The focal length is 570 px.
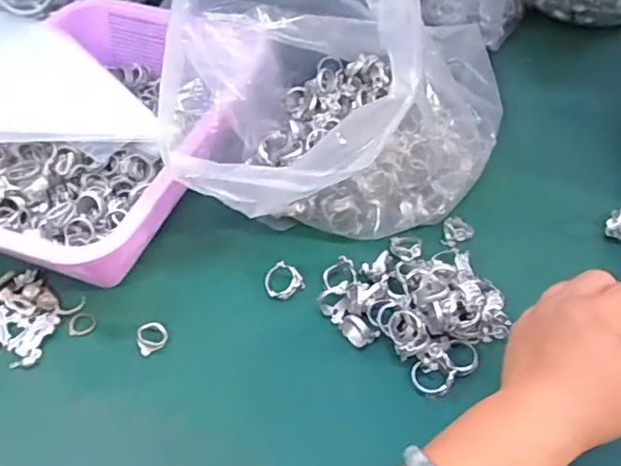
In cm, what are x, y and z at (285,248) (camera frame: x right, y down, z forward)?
(-2.1, 1.2, 46.8)

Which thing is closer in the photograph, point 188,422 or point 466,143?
point 188,422

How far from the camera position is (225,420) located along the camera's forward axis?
1.244ft

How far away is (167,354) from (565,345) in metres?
0.26

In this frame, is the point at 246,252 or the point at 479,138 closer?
the point at 246,252

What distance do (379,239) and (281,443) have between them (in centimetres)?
17.9

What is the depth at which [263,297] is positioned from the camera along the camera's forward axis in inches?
17.08

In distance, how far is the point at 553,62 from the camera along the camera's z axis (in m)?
0.66

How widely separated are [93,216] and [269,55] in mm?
200

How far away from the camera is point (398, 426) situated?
0.38m

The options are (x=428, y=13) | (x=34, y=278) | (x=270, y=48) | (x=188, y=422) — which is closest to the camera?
(x=188, y=422)

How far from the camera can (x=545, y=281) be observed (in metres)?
0.50

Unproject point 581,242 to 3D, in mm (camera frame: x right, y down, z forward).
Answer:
(232, 8, 490)

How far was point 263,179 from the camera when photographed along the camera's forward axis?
375 mm

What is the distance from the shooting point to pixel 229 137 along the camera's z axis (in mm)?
451

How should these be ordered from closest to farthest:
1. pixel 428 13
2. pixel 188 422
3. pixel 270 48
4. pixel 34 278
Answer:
1. pixel 188 422
2. pixel 34 278
3. pixel 270 48
4. pixel 428 13

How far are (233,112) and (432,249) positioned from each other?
0.20 metres

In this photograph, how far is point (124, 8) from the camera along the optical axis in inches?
22.49

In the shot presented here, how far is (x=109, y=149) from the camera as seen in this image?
0.49 meters

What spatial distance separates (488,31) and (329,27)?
0.22 metres

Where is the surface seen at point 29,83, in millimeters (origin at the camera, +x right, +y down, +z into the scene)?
(-242, -129, 485)

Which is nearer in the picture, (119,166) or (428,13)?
(119,166)

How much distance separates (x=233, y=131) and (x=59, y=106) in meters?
0.16
